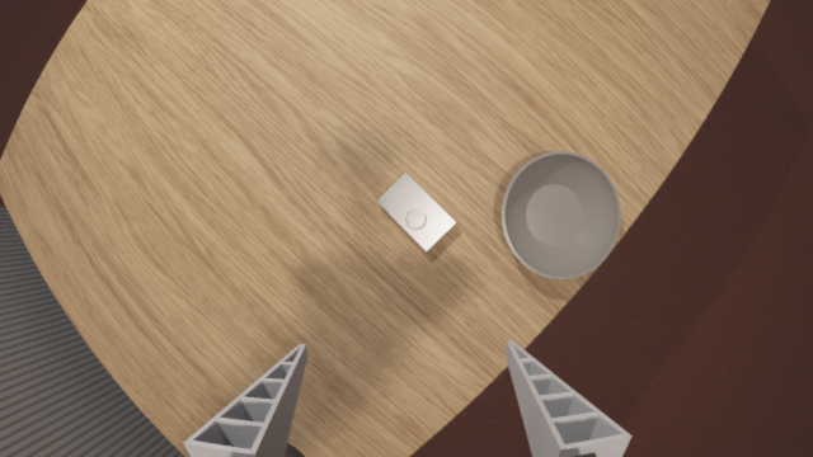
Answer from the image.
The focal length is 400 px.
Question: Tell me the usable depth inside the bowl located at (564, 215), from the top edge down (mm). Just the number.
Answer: 28

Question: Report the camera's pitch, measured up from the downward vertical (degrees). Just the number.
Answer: 5

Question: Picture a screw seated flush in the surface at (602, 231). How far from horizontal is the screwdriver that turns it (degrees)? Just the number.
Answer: 42

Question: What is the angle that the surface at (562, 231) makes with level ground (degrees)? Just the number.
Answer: 0

